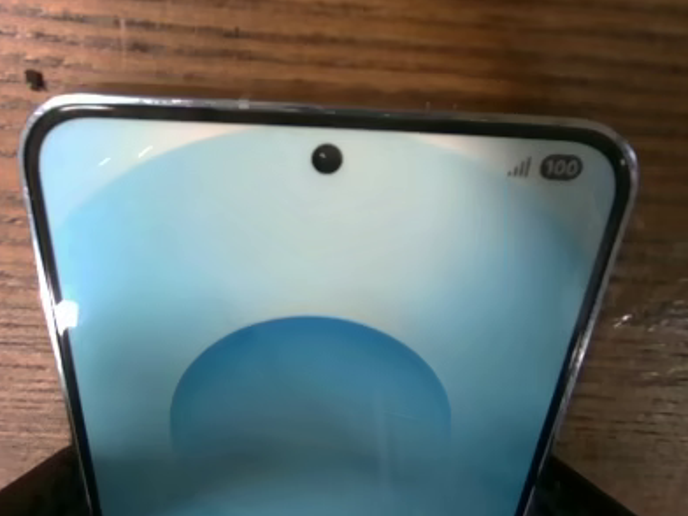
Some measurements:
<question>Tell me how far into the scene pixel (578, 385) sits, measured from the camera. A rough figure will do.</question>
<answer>About 9 centimetres from the camera.</answer>
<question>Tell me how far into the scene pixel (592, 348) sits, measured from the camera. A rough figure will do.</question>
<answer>About 9 centimetres from the camera.</answer>
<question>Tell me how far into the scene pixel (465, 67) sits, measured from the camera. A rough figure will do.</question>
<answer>About 7 centimetres from the camera.</answer>
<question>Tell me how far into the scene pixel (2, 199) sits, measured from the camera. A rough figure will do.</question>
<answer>About 7 centimetres from the camera.</answer>
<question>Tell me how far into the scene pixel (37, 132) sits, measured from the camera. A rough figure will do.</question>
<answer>About 6 centimetres from the camera.</answer>
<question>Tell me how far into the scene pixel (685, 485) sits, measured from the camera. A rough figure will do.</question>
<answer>About 10 centimetres from the camera.</answer>
